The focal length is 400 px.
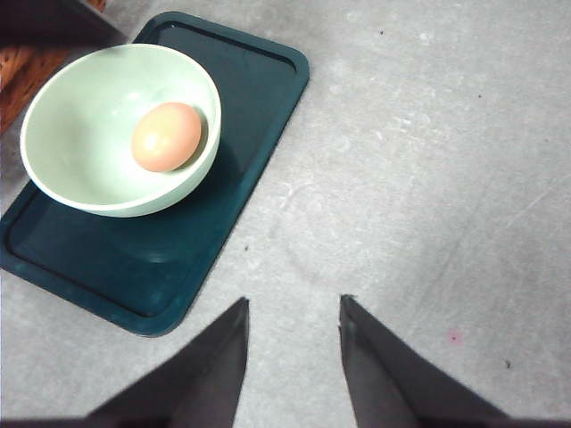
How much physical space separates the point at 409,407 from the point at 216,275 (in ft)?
0.79

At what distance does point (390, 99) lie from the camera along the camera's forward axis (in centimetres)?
35.1

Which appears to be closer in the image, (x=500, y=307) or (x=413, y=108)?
(x=500, y=307)

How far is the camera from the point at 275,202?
31.7cm

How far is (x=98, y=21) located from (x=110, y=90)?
0.327 feet

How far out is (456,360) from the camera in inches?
10.70

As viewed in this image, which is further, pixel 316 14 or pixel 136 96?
pixel 316 14

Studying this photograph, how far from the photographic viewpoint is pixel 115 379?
10.70 inches

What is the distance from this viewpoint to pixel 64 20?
20.9cm

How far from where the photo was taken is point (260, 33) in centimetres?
38.2

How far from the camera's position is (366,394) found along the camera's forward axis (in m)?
0.09

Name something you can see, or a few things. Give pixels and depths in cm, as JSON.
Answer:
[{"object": "egg", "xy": [167, 135], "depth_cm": 29.7}]

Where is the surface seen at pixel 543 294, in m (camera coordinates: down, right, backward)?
(0.058, 0.177, -0.286)

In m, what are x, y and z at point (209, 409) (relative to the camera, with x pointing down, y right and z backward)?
(0.040, -0.017, -0.081)

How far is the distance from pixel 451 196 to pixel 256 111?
174 mm

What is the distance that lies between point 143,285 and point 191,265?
0.04 m

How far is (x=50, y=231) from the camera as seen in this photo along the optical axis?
30.9 cm

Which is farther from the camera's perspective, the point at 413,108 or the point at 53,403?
the point at 413,108
